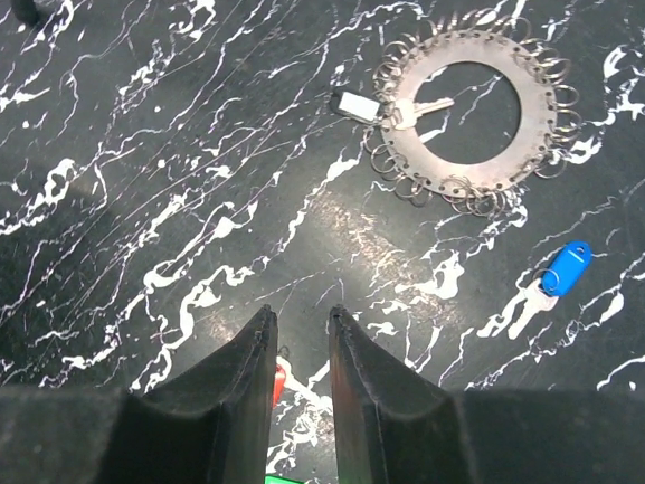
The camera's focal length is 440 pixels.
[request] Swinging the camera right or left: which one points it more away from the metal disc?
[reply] left
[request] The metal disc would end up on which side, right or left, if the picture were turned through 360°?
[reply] right
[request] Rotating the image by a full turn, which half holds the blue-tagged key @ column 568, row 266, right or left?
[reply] right
